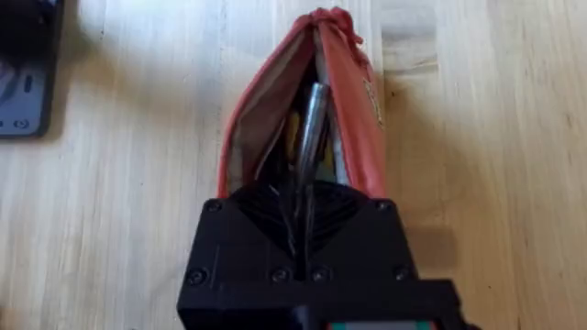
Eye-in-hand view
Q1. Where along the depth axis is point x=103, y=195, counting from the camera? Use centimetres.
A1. 27.9

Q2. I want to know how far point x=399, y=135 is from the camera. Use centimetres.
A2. 27.6

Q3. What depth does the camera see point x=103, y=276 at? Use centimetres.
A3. 26.8

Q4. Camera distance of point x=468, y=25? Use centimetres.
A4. 29.0

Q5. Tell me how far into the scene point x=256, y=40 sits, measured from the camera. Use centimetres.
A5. 29.7

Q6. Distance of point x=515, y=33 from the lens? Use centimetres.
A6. 28.6

